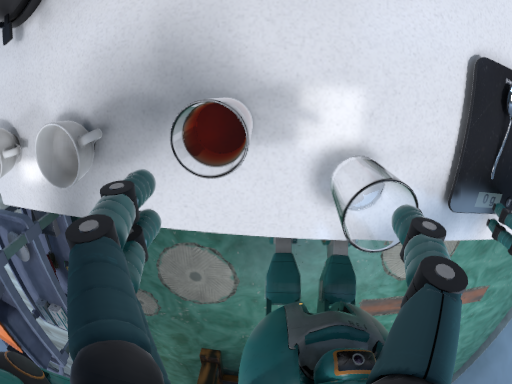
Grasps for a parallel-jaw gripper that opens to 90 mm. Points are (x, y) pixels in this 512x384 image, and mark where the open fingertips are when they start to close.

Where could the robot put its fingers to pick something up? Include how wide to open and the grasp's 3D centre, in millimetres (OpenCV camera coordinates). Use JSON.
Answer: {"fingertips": [[191, 97], [249, 159]], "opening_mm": 90, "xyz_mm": [-36, -66, 263]}

